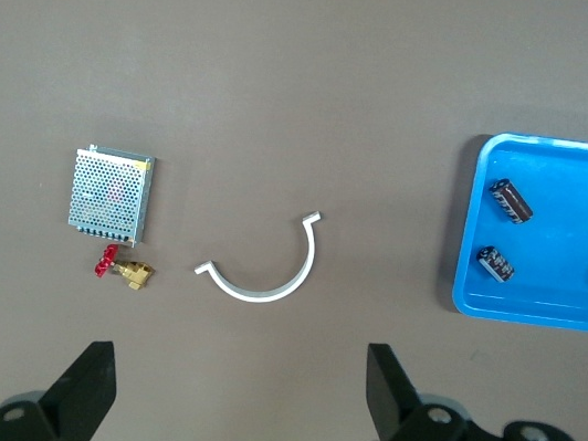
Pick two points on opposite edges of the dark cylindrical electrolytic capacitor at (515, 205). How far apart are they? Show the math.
Real size: about 6.6 cm
Edge pixels: (497, 182), (526, 220)
Size in pixels = sqrt((526 - 497)^2 + (220 - 182)^2) = 48 px
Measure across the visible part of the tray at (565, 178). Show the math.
Real size: about 26.0 cm
Edge pixels: (533, 323), (555, 139)
Size in pixels = sqrt((555 - 533)^2 + (323 - 139)^2) = 185 px
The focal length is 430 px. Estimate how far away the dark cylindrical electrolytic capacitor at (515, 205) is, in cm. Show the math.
Depth = focal length * real size / size in pixels = 430 * 6.6 / 48 = 59.1 cm
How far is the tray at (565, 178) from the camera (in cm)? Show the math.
Depth = focal length * real size / size in pixels = 430 * 26.0 / 185 = 60.4 cm
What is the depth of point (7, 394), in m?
0.689
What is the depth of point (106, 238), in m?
0.646
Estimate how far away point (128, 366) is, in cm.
67.5
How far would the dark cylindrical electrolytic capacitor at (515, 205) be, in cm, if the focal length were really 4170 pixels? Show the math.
Depth = focal length * real size / size in pixels = 4170 * 6.6 / 48 = 573.4 cm
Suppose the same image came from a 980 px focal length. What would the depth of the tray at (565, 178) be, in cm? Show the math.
Depth = focal length * real size / size in pixels = 980 * 26.0 / 185 = 137.7 cm
